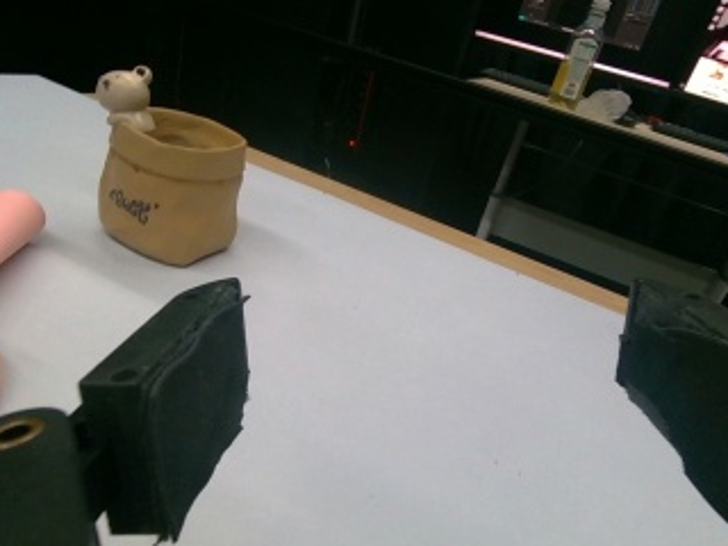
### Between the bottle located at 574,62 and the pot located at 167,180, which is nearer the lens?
The pot

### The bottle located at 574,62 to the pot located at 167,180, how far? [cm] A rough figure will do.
116 cm

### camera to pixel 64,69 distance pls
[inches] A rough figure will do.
51 in

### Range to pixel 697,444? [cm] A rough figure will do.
7 cm

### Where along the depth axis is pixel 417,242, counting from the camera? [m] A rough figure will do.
0.43 m

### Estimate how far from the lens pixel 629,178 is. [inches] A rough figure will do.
60 in

